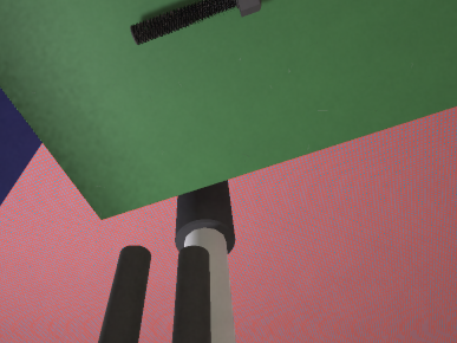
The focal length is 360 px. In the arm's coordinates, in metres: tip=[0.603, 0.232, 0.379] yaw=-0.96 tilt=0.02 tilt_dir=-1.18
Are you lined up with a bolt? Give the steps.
Bolt: at (188, 15)
Going straight down, the gripper lands at: (183, 41)
Offset right in the picture ≈ 0.006 m
Offset up in the picture ≈ 0.029 m
Picture right, in the arm's axes = (cos(yaw), sin(yaw)) = (cos(-0.96), sin(-0.96)) = (0.574, -0.819)
Picture up, in the arm's axes = (-sin(yaw), cos(yaw)) = (0.819, 0.574)
Move = offset right × picture right + offset up × picture up = 0.006 × (0.574, -0.819) + 0.029 × (0.819, 0.574) = (0.027, 0.012) m
Goal = tip + move = (0.603, 0.232) + (0.027, 0.012) = (0.630, 0.244) m
Distance to move = √(0.027² + 0.012²) = 0.030 m
Lined up (within 0.02 m)? 0.030 ≥ 0.02, so no
